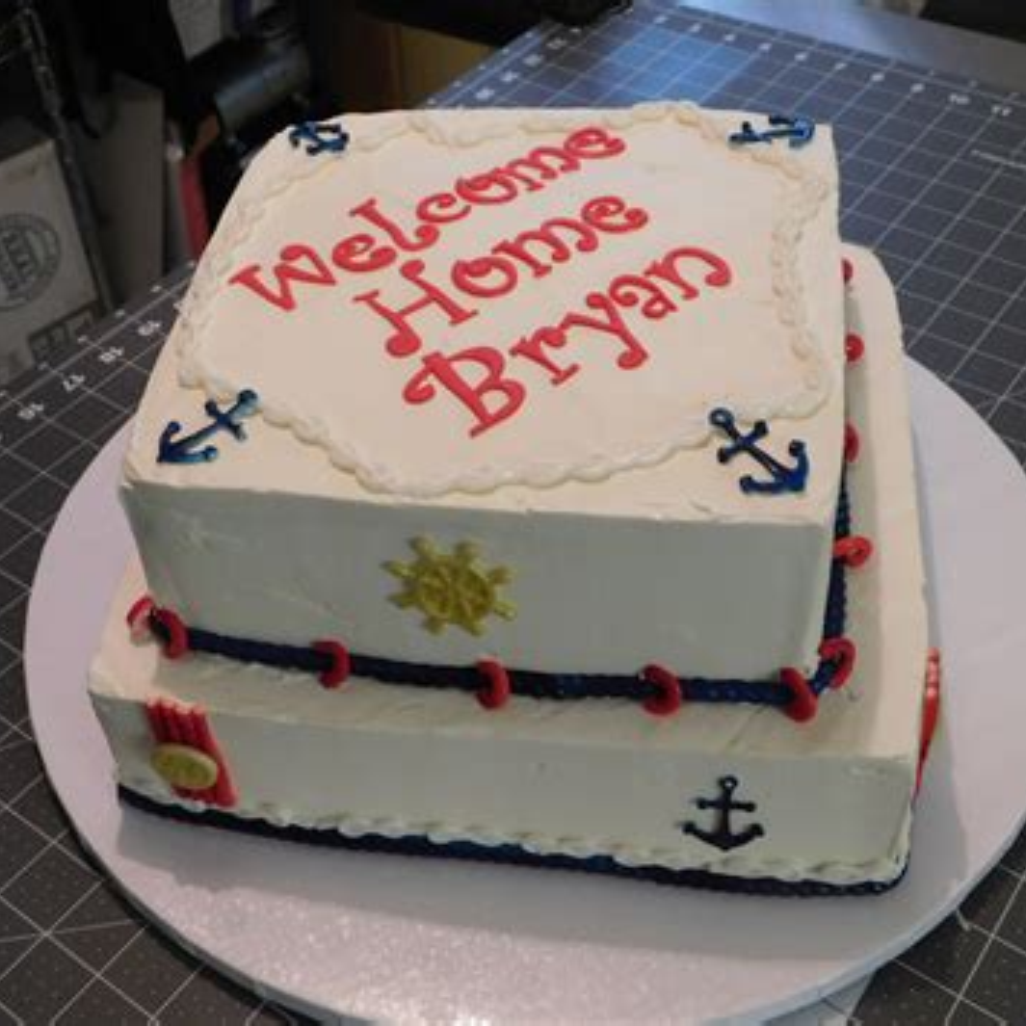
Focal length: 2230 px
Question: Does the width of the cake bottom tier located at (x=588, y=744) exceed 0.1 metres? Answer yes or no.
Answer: yes

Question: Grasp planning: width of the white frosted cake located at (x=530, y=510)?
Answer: ~0.285 metres

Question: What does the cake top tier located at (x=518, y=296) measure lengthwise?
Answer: ~0.244 metres

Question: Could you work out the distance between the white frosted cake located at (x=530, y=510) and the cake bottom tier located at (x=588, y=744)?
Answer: ~0.098 metres

